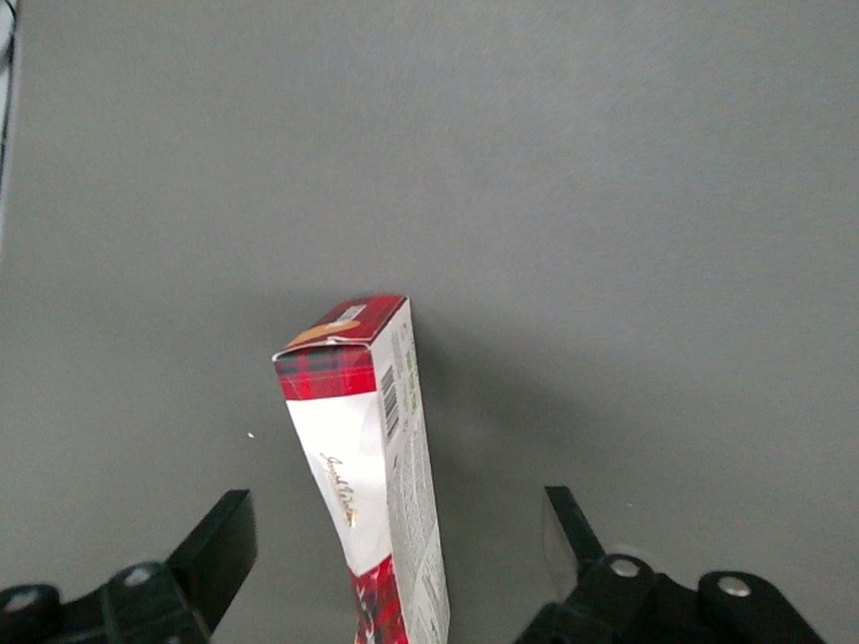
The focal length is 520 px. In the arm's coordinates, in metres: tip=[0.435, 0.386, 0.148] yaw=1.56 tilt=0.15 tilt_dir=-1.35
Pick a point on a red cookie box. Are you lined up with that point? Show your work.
Red cookie box: at (369, 456)
Going straight down, the gripper lands at: (447, 367)
Gap right in the picture ≈ -0.022 m
Gap up in the picture ≈ -0.012 m
Picture right, in the arm's axes = (cos(yaw), sin(yaw)) = (cos(1.56), sin(1.56)) = (0.011, 1.000)
Picture up, in the arm's axes = (-sin(yaw), cos(yaw)) = (-1.000, 0.011)
Move = gap right × picture right + gap up × picture up = -0.022 × (0.011, 1.000) + (-0.012) × (-1.000, 0.011) = (0.012, -0.022) m
Target = tip + move = (0.435, 0.386) + (0.012, -0.022) = (0.447, 0.364) m
Distance to move = √(0.012² + (-0.022)²) = 0.025 m
Lined up (within 0.02 m)? 0.025 ≥ 0.02, so no
